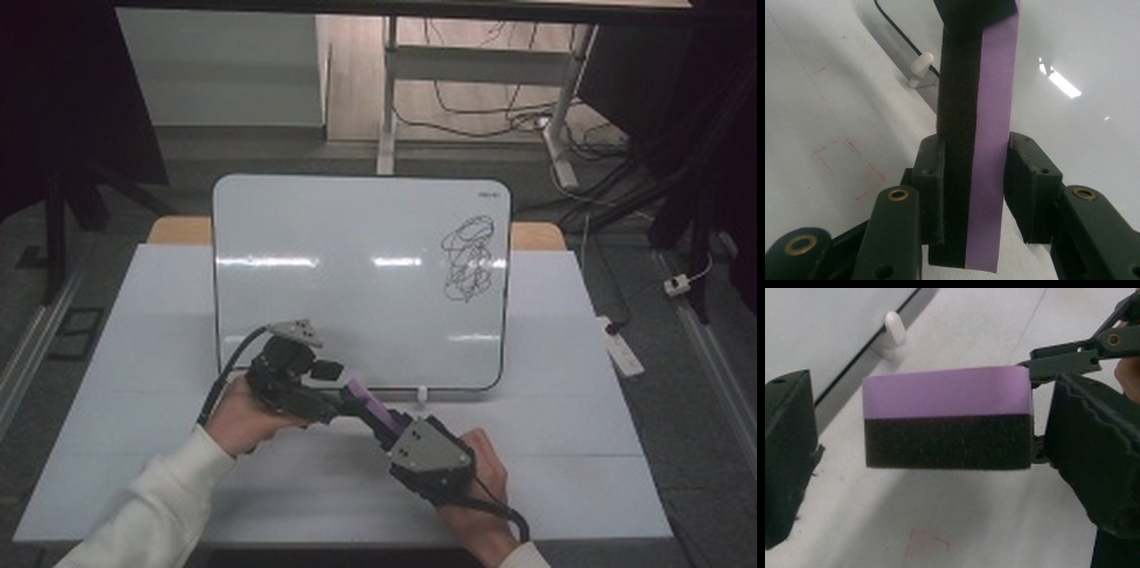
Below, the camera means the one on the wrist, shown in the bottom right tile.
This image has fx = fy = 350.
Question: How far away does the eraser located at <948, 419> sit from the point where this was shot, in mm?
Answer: Roughly 126 mm

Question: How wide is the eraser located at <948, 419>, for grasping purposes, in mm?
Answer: Roughly 36 mm

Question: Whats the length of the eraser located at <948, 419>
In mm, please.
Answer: Roughly 57 mm

